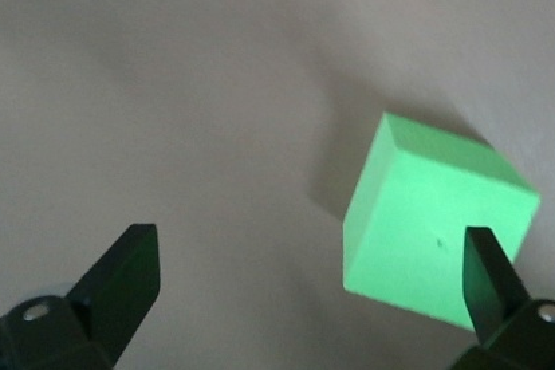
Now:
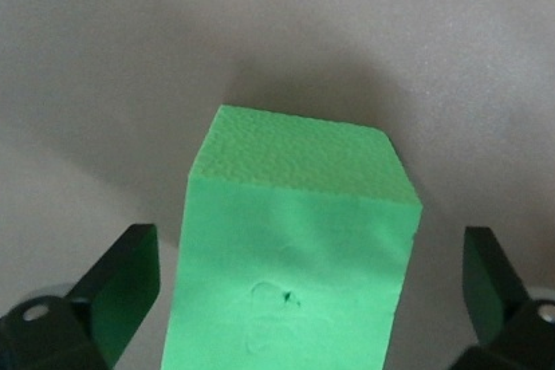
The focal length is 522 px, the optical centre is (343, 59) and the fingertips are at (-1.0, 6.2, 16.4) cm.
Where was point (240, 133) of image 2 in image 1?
[407, 129]
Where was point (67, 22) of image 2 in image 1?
[294, 38]
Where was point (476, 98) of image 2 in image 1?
out of view
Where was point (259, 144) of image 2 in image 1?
[423, 138]
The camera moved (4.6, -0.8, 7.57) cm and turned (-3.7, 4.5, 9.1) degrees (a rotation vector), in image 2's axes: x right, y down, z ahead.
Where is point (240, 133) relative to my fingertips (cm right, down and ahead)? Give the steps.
Match in image 1: (407, 129)
Lens distortion: small
Without the rotation = (407, 129) rotated by (3.7, -4.5, -9.1) degrees = (373, 87)
Parallax in x = 373 − 240 = 133 px
Pixels from centre = 373 − 343 = 30 px
Depth = (focal length × move right − pixels from centre × move ahead) / parallax = (522 × 4.6 − 30 × 7.57) / 133 = (2401.2 − 227.1) / 133 = 2174.1 / 133 = 16.3 cm
Right of the camera = (x − centre x) × depth / focal length = (240 − 343) × 16.3 / 522 = -3.2 cm
Down from the camera = (y − centre y) × depth / focal length = (133 − 59) × 16.3 / 522 = 2.3 cm
Offset = (right, down, depth) − fingertips = (-3.2, 2.3, 16.3) − (-1.0, 6.2, 16.4) = (-2.2, -3.9, -0.1) cm
Between the fingers? no
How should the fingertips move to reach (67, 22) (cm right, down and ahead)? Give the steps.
Match in image 1: (294, 38)
Lens distortion: small
Without the rotation = (294, 38) rotated by (3.7, -4.5, -9.1) degrees = (247, 15)
Parallax in x = 247 − 67 = 180 px
Pixels from centre = 247 − 343 = -96 px
Depth = (focal length × move right − pixels from centre × move ahead) / parallax = (522 × 4.6 − (-96) × 7.57) / 180 = (2401.2 − (-726.72)) / 180 = 3127.92 / 180 = 17.4 cm
Right of the camera = (x − centre x) × depth / focal length = (67 − 343) × 17.4 / 522 = -9.2 cm
Down from the camera = (y − centre y) × depth / focal length = (22 − 59) × 17.4 / 522 = -1.2 cm
Offset = (right, down, depth) − fingertips = (-9.2, -1.2, 17.4) − (-1.0, 6.2, 16.4) = (-8.2, -7.4, 1.0) cm
Between the fingers? no
